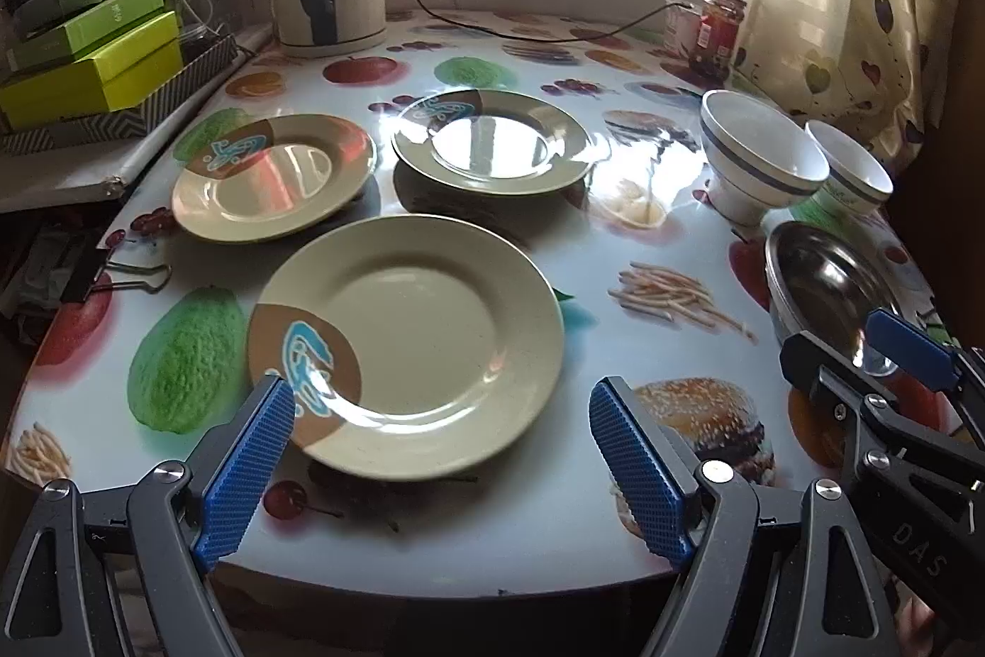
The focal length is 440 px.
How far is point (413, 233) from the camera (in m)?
0.244
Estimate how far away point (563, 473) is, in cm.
16.1
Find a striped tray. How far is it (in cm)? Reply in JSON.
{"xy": [140, 120], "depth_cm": 35.5}
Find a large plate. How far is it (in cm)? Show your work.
Pixel: (498, 142)
Endpoints: (396, 127), (593, 157)
Span in pixels = sqrt((593 - 396)^2 + (157 - 127)^2) = 199 px
Physical span: about 14.5 cm
Depth = focal length * physical span / span in pixels = 440 * 14.5 / 199 = 32.1 cm
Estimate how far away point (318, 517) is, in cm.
14.8
